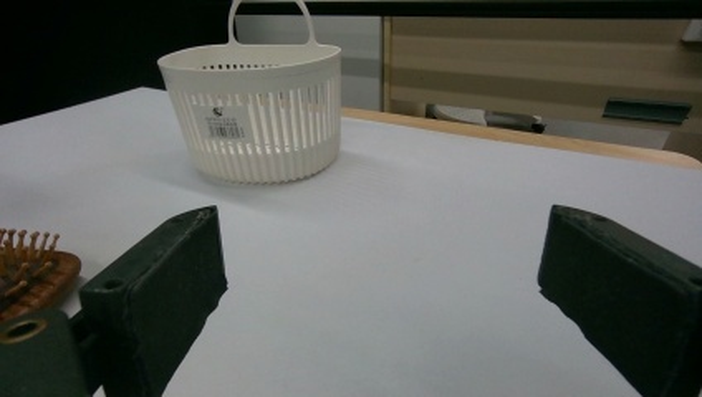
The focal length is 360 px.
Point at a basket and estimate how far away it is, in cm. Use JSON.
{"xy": [254, 95], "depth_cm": 27.0}
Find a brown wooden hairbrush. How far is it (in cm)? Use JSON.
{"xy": [40, 268], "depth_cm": 20.0}
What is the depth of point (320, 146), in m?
0.320
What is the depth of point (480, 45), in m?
1.275
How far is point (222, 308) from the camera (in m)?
0.199
